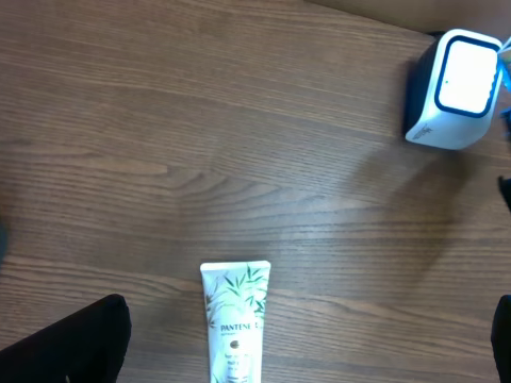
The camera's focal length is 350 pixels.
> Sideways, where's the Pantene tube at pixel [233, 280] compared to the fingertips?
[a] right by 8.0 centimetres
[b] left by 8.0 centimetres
[b]
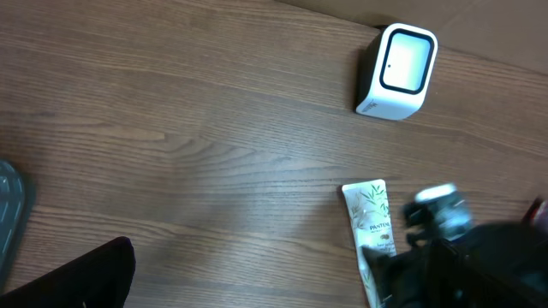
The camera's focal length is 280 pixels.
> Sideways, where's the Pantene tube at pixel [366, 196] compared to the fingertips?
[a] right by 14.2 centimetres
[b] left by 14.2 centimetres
[a]
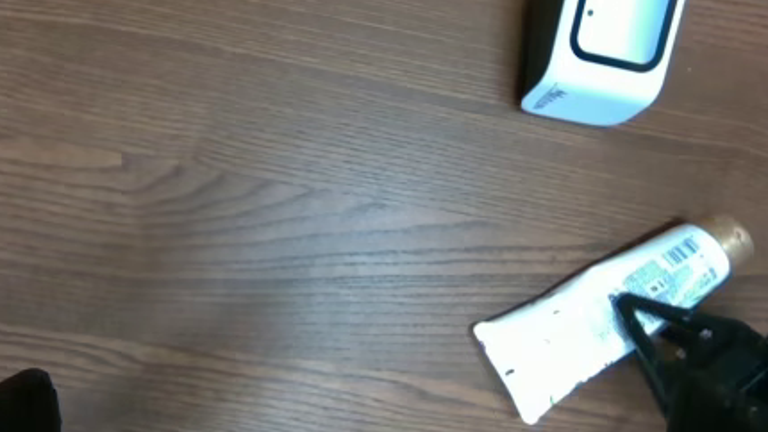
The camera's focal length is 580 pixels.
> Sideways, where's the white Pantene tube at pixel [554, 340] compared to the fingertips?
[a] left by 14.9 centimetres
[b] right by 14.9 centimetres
[b]
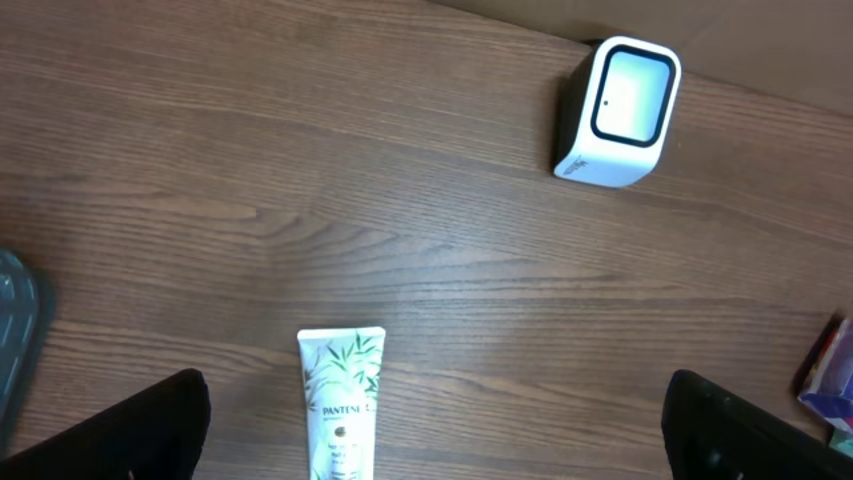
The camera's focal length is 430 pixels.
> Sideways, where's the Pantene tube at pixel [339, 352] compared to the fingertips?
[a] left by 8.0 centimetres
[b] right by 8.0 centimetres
[a]
